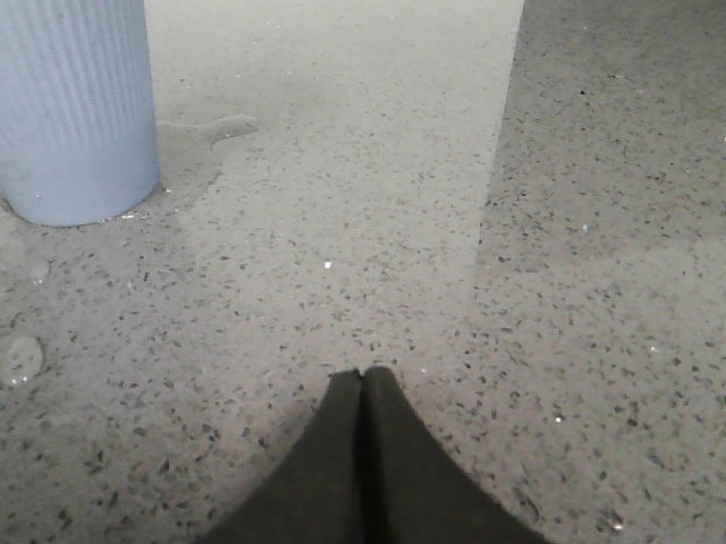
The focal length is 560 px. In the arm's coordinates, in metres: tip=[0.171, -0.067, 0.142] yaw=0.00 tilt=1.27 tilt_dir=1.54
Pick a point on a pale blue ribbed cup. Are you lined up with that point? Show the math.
Pale blue ribbed cup: pixel (79, 163)
Spot straight below the gripper: (364, 502)
Error right in the image ≈ -0.099 m
Error up in the image ≈ 0.101 m
Image right, in the arm's axes = (cos(yaw), sin(yaw)) = (cos(0.00), sin(0.00)) = (1.000, 0.000)
Image up, in the arm's axes = (-sin(yaw), cos(yaw)) = (0.000, 1.000)
Move = error right * image right + error up * image up = -0.099 * (1.000, 0.000) + 0.101 * (0.000, 1.000) = (-0.099, 0.101) m
Goal = tip + move = (0.171, -0.067) + (-0.099, 0.101) = (0.072, 0.034) m
Distance to move = sqrt((-0.099)^2 + 0.101^2) = 0.141 m
Lined up (within 0.02 m)? 0.141 >= 0.02, so no
